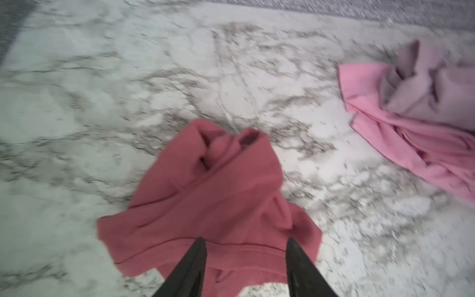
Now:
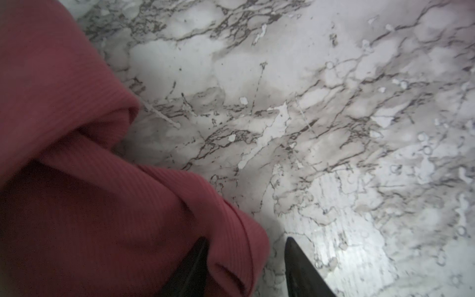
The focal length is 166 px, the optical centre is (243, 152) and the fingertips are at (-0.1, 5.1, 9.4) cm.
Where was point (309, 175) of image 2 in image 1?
[333, 219]
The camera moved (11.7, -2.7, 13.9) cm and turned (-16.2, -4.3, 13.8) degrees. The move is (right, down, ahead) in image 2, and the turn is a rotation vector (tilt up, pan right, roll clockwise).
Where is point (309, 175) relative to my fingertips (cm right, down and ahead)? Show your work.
In image 1: (333, 219)
Lens distortion: small
Corrected for the turn = (333, 219) rotated by (16.2, 4.3, -13.8) degrees = (352, 147)
Parallax in x = 352 - 309 = 43 px
Pixels from centre = 352 - 243 = 109 px
Depth = (focal length × move right - pixels from centre × move ahead) / parallax = (166 × 11.7 - 109 × 13.9) / 43 = (1942.2 - 1515.1) / 43 = 427.1 / 43 = 9.9 cm
Right of the camera = (x - centre x) × depth / focal length = (309 - 243) × 9.9 / 166 = 3.9 cm
Down from the camera = (y - centre y) × depth / focal length = (175 - 152) × 9.9 / 166 = 1.4 cm
Offset = (right, down, depth) - fingertips = (3.9, 1.4, 9.9) - (-0.1, 5.1, 9.4) = (4.0, -3.7, 0.5) cm
Between the fingers? no
